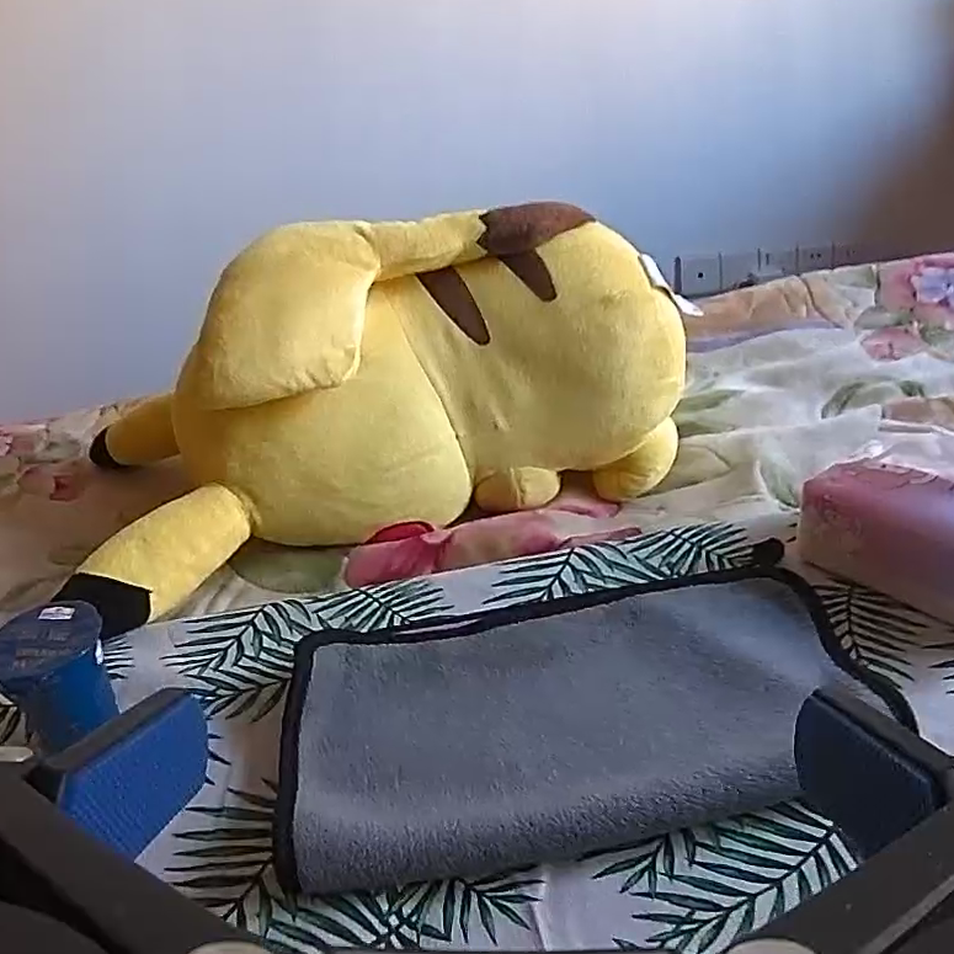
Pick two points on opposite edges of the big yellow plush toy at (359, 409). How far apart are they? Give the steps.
Actual size ≈ 22.2 cm
Edges: (310, 223), (389, 524)
Size in the image = √((389 - 310)² + (524 - 223)²) = 311 px
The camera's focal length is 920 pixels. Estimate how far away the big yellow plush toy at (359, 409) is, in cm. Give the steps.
Depth = focal length × actual size / size in the image = 920 × 22.2 / 311 = 65.7 cm
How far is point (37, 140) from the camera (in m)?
1.408
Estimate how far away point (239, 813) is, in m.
0.412
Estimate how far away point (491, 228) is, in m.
0.645
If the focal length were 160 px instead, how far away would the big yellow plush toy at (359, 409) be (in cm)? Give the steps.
Depth = focal length × actual size / size in the image = 160 × 22.2 / 311 = 11.4 cm
